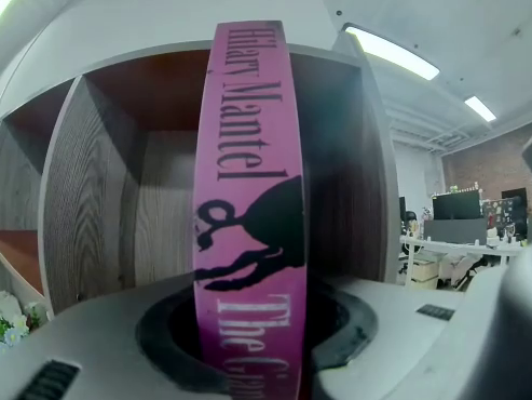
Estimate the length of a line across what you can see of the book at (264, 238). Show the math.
Real span ≈ 4.7 cm
Edges: (193, 238), (307, 238)
Apparent span = 307 − 193 = 114 px
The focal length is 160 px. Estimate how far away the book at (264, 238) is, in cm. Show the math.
Distance from the camera = focal length × real span / apparent span = 160 × 4.7 / 114 = 6.6 cm
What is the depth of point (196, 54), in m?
0.101
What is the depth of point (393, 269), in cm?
7.6
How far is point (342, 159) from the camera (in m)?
0.129
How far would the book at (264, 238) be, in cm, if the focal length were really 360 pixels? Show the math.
Distance from the camera = focal length × real span / apparent span = 360 × 4.7 / 114 = 14.8 cm
